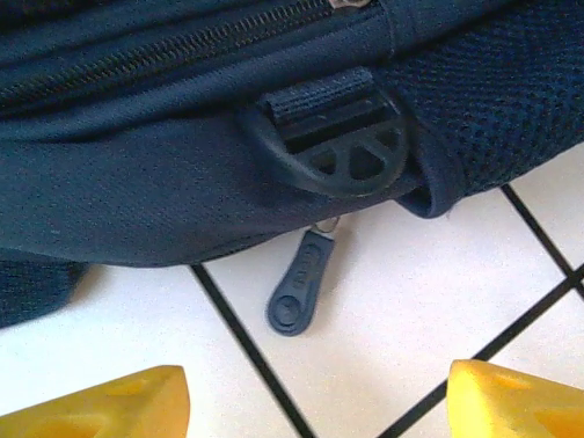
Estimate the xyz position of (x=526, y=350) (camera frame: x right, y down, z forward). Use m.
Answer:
(0.074, 0.042, 0.142)

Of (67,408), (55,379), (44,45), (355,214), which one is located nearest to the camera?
(67,408)

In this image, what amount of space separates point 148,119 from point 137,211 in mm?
20

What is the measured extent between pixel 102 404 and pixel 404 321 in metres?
0.09

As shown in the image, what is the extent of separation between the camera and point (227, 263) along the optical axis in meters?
0.14

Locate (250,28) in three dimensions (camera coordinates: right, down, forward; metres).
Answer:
(-0.009, -0.043, 0.103)

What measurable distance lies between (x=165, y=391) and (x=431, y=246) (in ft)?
0.31

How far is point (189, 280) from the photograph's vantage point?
0.13m

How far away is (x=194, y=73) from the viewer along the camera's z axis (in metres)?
0.10

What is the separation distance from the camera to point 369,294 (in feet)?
0.46

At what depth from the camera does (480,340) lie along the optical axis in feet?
0.46

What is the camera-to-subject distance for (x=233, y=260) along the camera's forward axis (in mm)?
137

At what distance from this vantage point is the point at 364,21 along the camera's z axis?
10.5cm

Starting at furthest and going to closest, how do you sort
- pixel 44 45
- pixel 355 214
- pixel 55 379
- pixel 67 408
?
pixel 355 214 → pixel 55 379 → pixel 44 45 → pixel 67 408

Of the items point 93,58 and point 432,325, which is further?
point 432,325

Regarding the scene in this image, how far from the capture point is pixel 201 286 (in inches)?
5.28

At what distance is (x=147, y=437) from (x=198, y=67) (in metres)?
0.07

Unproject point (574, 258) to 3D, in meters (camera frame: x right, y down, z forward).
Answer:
(0.095, 0.014, 0.151)

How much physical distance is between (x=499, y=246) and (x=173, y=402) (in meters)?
0.11

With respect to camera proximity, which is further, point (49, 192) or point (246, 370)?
point (246, 370)

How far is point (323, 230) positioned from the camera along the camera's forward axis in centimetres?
14.1

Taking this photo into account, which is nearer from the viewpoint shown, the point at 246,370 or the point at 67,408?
the point at 67,408
